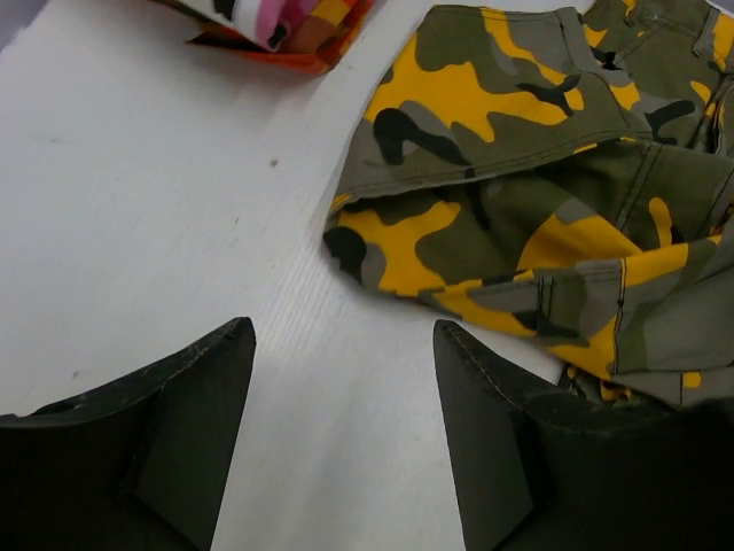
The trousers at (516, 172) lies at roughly 35.1 centimeters from the camera.
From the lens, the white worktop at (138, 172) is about 33.6 centimeters away.
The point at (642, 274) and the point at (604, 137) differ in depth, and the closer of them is the point at (642, 274).
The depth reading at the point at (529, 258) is 35.5 centimeters.
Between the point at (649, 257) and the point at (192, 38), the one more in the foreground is the point at (649, 257).
